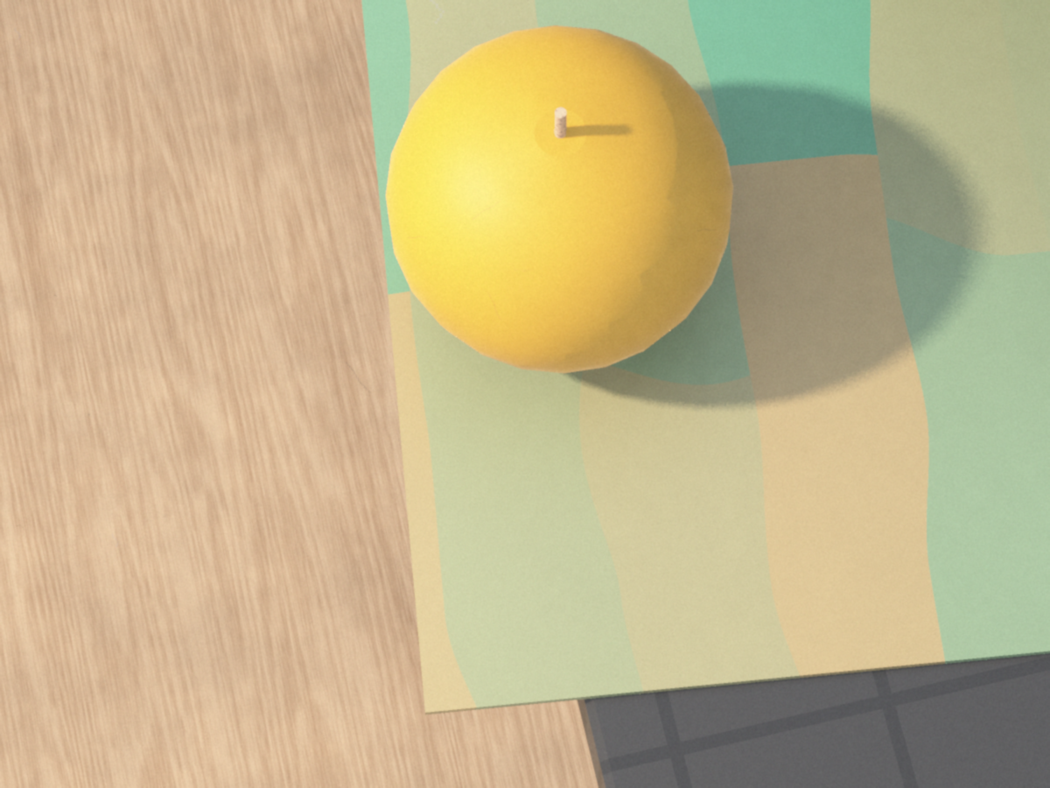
the surface at (x=305, y=746) depth: 1.551 m
the surface at (x=497, y=302) distance from viewpoint: 0.612 m
the surface at (x=381, y=316)-the surface at (x=507, y=285) closer to camera: the surface at (x=507, y=285)
the surface at (x=537, y=382) distance from lens: 0.663 m
the surface at (x=369, y=213) distance from viewpoint: 1.655 m
range the surface at (x=600, y=576) to the surface at (x=381, y=316): 0.995 m
